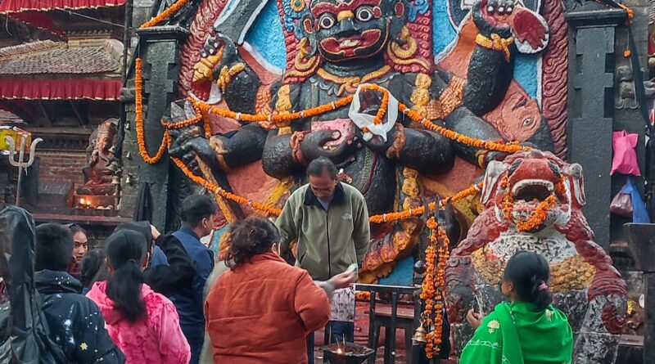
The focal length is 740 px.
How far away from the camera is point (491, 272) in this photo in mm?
5117

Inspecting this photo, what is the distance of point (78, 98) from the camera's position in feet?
57.9

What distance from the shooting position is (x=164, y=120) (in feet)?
32.9

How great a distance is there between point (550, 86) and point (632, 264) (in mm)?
2120

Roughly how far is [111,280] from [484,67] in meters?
5.95

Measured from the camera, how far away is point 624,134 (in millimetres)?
7652

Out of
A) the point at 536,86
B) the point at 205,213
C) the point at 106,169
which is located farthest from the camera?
the point at 106,169

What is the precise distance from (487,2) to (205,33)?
392 cm

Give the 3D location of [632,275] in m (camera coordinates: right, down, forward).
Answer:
(3.12, 0.95, 7.61)

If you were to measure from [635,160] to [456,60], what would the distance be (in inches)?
93.6

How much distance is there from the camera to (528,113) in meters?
8.30

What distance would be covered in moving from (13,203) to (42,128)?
5216 mm

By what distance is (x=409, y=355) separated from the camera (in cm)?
593

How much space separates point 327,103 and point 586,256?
4.56 m

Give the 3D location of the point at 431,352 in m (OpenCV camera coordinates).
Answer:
(0.77, 1.27, 5.51)

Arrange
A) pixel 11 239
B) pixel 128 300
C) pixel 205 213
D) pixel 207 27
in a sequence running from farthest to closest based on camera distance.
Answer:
pixel 207 27, pixel 205 213, pixel 128 300, pixel 11 239

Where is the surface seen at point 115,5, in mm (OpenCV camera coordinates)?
(-4939, -4127, 17375)

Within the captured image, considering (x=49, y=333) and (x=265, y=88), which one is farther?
(x=265, y=88)

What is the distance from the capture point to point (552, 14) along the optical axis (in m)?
8.31

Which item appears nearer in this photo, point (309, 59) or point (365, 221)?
point (365, 221)

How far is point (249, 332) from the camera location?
333cm

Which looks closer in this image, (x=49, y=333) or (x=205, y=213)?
(x=49, y=333)

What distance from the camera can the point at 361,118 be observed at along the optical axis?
8508mm
